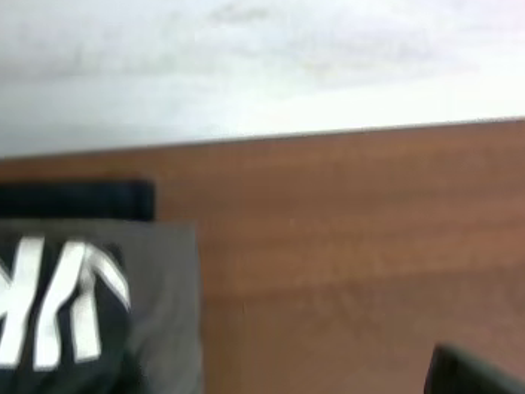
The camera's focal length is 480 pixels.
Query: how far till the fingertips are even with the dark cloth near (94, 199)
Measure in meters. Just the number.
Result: 0.313
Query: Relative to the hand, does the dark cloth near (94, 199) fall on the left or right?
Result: left
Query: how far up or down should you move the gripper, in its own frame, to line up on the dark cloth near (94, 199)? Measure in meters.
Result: 0.115 down
